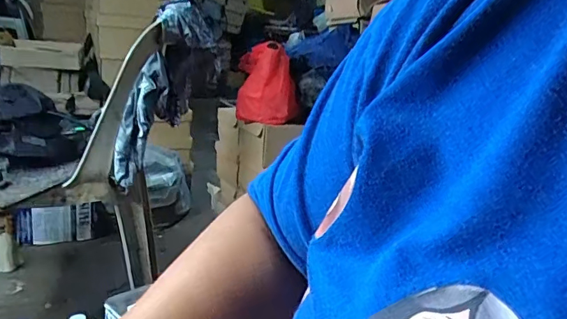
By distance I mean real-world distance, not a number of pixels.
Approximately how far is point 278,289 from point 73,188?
0.741 metres

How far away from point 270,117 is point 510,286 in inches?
38.89

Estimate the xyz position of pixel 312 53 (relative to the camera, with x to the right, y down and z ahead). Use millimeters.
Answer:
(72, -265, 1175)

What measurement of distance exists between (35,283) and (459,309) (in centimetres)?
135.0

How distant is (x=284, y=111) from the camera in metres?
1.133

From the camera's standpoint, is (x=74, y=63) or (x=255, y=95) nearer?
(x=255, y=95)

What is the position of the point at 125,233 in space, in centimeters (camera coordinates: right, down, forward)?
(-35.6, 16.8, 105.4)

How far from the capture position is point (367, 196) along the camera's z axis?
188 mm

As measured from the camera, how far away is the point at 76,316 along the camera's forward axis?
0.914 metres

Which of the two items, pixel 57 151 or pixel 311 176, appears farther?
pixel 57 151

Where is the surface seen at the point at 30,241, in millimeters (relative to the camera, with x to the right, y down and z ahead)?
(-767, 248, 1420)

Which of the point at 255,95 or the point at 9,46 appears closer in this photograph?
the point at 255,95

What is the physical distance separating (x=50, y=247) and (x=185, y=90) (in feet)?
2.473

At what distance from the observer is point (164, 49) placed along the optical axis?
94.9 cm

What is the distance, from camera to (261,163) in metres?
1.157

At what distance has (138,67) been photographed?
3.102 feet

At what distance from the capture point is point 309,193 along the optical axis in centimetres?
27.5

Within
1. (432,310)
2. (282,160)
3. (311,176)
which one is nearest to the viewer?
(432,310)

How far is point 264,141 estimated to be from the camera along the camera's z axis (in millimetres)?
1109

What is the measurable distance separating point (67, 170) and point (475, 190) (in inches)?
36.72

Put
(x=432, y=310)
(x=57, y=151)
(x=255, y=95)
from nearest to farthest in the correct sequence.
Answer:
(x=432, y=310), (x=57, y=151), (x=255, y=95)

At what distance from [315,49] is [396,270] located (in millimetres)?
1061

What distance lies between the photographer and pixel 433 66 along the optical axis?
0.189m
